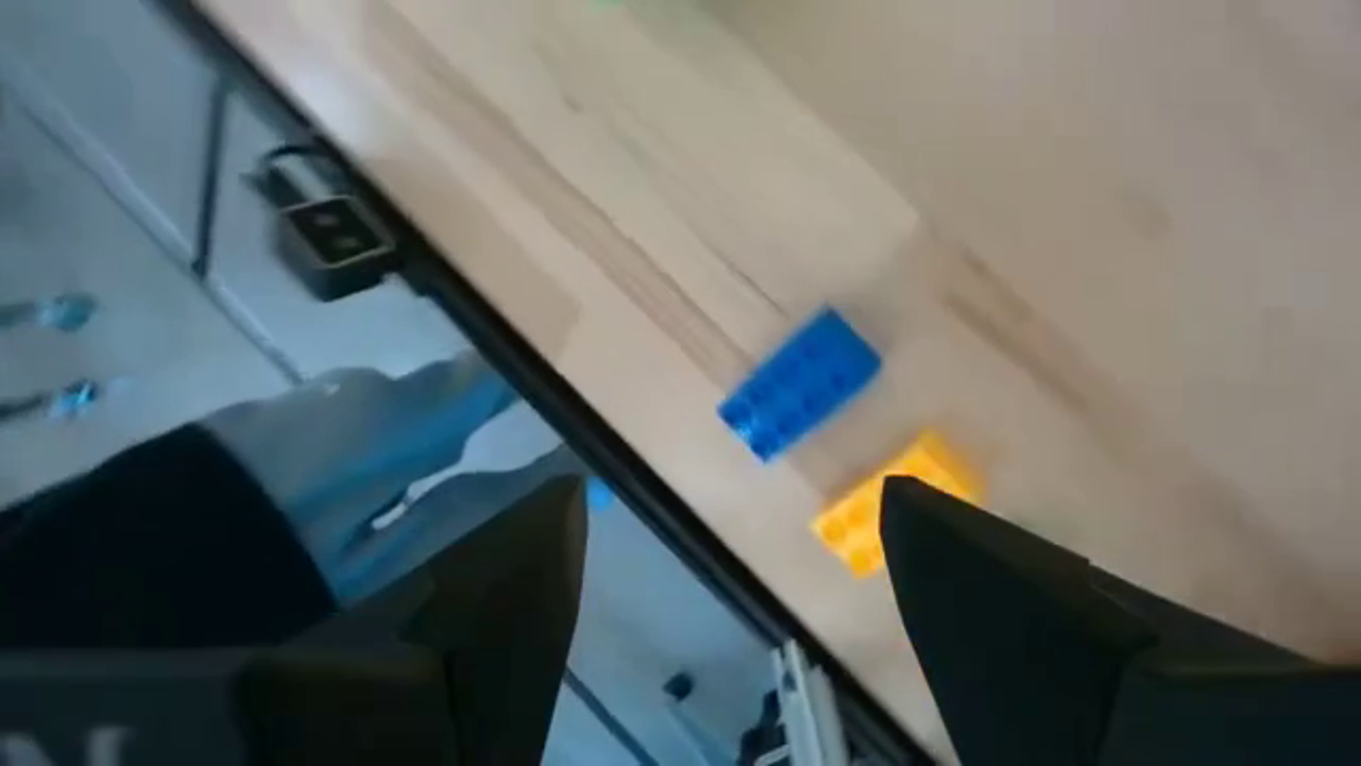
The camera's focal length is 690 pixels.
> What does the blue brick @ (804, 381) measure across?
31 millimetres.
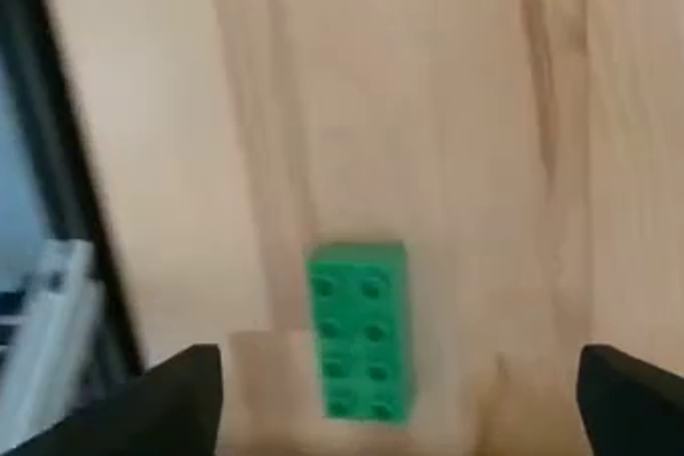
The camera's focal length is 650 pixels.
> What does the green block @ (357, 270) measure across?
32 millimetres.
